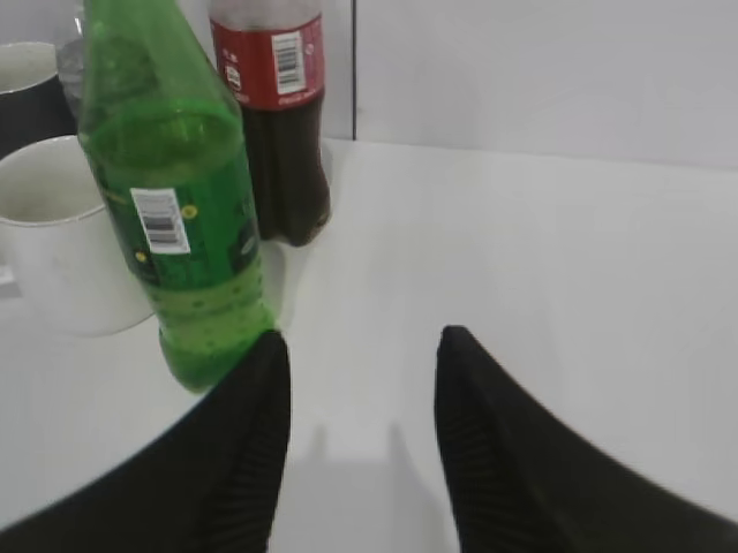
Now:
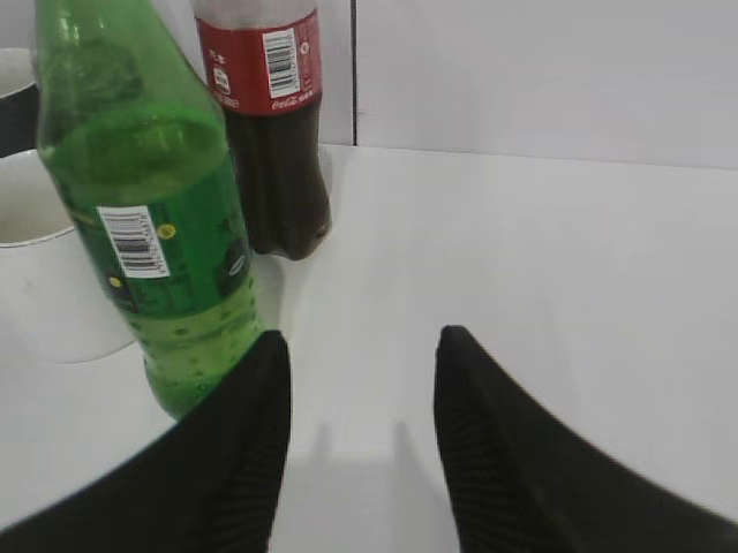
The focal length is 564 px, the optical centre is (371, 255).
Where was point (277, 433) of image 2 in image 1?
on the gripper
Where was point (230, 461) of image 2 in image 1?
on the gripper
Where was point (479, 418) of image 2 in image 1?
on the gripper
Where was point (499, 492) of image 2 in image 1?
on the gripper
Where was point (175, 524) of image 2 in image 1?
on the gripper
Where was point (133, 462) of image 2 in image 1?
on the gripper
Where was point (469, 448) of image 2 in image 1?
on the gripper
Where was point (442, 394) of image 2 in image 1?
on the gripper
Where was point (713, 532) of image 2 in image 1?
on the gripper
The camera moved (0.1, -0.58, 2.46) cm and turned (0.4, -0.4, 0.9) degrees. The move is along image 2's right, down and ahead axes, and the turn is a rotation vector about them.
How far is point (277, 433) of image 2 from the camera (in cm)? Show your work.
In image 1: it moves with the camera, so can't triangulate
Depth ≈ 10.5 cm
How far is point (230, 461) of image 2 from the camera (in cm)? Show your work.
In image 1: it moves with the camera, so can't triangulate
Depth ≈ 7.4 cm
